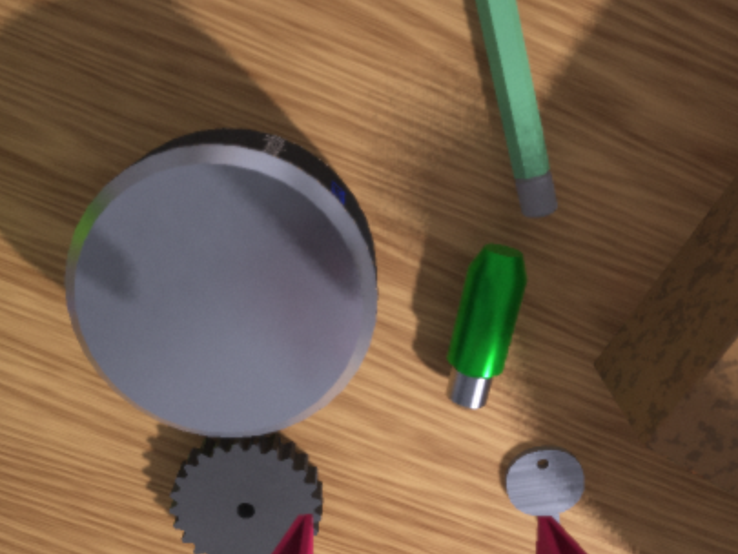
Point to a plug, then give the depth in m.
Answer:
(485, 323), 0.229 m

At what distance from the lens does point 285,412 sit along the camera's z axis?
0.219 m

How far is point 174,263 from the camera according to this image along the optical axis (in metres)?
0.204

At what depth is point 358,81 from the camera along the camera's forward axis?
0.223m

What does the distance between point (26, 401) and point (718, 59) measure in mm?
237

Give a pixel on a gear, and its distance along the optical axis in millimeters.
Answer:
[243, 498], 257 millimeters

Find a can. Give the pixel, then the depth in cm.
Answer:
[225, 283], 20.6 cm

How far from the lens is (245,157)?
0.646 feet

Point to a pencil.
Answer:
[500,20]

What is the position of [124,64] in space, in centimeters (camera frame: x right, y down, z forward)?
(-7.0, -6.0, 22.1)

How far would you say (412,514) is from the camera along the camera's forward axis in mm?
272

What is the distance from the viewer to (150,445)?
0.861ft

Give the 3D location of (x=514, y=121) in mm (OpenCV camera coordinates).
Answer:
(40, -43, 217)

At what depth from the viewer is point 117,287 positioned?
20.6 cm

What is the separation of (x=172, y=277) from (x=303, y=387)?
0.153 feet

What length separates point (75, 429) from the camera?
0.260 metres
